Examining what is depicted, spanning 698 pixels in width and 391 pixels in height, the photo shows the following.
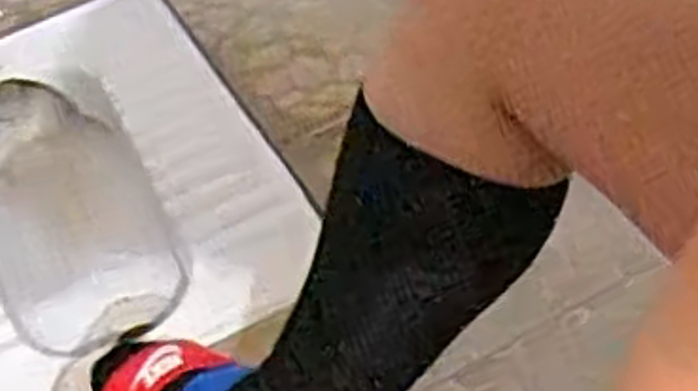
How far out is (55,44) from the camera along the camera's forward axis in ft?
3.650

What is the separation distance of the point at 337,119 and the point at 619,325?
636 millimetres

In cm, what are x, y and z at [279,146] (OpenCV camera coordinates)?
(-6.2, -4.3, 98.2)

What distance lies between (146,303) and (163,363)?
0.918ft

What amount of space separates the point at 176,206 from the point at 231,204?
0.171ft

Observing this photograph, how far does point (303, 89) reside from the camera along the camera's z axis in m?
1.020

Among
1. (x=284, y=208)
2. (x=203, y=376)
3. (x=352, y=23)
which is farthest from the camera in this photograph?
(x=352, y=23)

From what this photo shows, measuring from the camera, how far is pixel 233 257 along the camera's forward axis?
0.913 metres

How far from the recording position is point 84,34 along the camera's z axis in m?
1.113

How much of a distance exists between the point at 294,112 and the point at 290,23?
0.110m

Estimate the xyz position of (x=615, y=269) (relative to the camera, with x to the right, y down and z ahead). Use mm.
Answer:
(203, 56, 839)

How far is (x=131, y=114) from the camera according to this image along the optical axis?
102.7cm

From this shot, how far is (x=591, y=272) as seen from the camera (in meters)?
0.835

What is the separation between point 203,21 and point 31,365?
15.44 inches

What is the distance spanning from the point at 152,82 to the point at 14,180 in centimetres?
18.6

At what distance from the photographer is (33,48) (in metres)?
1.111

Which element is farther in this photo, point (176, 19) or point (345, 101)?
point (176, 19)

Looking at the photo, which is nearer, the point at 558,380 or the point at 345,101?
the point at 558,380

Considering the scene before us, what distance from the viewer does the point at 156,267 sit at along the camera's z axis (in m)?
1.062

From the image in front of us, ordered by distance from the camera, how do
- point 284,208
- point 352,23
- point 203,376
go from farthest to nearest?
point 352,23 > point 284,208 > point 203,376

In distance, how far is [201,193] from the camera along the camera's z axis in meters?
0.961

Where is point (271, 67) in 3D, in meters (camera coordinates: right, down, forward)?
(-0.073, -0.121, 1.051)

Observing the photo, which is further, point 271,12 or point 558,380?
point 271,12
